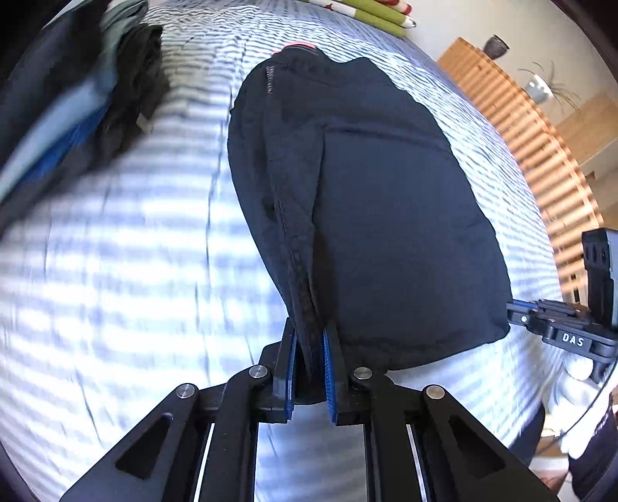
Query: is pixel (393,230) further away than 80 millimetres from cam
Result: yes
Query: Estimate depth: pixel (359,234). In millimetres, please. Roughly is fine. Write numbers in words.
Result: one hundred sixty-three millimetres
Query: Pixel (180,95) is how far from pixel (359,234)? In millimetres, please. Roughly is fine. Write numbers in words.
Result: two hundred twenty-six millimetres
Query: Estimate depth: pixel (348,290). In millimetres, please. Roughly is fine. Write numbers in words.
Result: one hundred fifty-two millimetres
